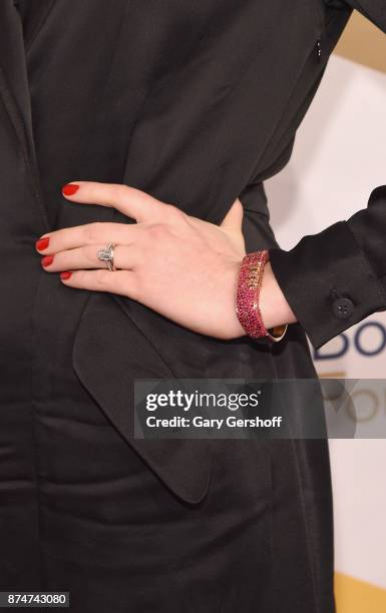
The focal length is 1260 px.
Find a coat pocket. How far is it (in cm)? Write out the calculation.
Pixel: (114, 394)
Opposite edges: (86, 305), (199, 502)
Apparent size = sqrt((199 - 86)^2 + (502 - 305)^2) = 227 px
Actual size: about 15.7 cm
Distance from the camera = focal length * actual size / apparent size = 1260 * 15.7 / 227 = 87.1 cm
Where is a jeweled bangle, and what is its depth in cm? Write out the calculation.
Pixel: (253, 296)
Opposite edges: (248, 253), (260, 338)
Apparent size = sqrt((260 - 248)^2 + (338 - 253)^2) = 86 px
Actual size: about 6.1 cm
Distance from the camera = focal length * actual size / apparent size = 1260 * 6.1 / 86 = 89.4 cm
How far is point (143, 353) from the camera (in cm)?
88.4
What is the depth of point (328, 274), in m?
0.875
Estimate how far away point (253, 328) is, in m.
0.899
